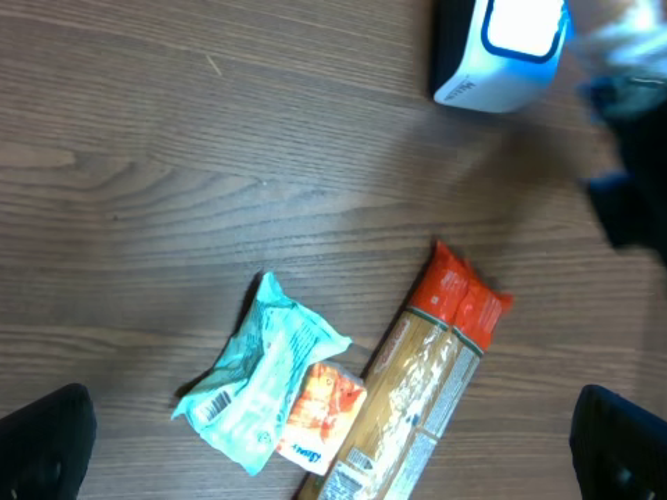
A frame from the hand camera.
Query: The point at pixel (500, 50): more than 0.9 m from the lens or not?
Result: Nope.
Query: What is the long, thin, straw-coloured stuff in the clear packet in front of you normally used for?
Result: Cooking and eating as pasta.
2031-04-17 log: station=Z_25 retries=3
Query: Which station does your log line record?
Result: The log line records station Z_25.
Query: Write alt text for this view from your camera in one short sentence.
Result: A turquoise packet, a small orange and white packet and a long red-ended packet lie together on a dark wood-grain surface.
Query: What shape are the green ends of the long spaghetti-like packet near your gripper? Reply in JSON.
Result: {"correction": "The visible end of the long packet is mainly red, not green.", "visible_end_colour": "red"}
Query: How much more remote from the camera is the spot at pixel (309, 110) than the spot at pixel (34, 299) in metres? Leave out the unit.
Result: 0.064
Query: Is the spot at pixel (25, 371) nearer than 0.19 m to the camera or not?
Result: Nope.
